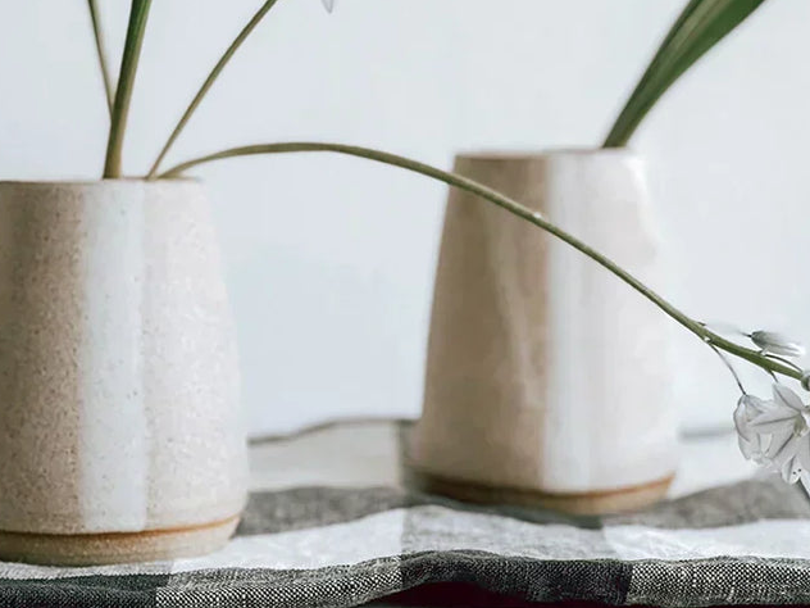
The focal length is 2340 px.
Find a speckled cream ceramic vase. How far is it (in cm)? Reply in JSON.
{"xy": [100, 377], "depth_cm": 44.0}
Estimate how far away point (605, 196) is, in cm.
50.3
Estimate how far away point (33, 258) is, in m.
0.442
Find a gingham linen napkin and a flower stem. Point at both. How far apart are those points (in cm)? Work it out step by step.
Gingham linen napkin: pixel (460, 550), depth ≈ 44.0 cm
Flower stem: pixel (517, 212), depth ≈ 42.2 cm
Difference across the image ≈ 6.4 cm
Depth difference = 44.0 - 42.2 = 1.8 cm
Straight-line distance = sqrt(difference across the image^2 + depth difference^2) = sqrt(6.4^2 + 1.8^2) = 6.6 cm
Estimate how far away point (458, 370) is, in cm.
50.7
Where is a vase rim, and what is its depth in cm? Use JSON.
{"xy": [95, 182], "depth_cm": 44.4}
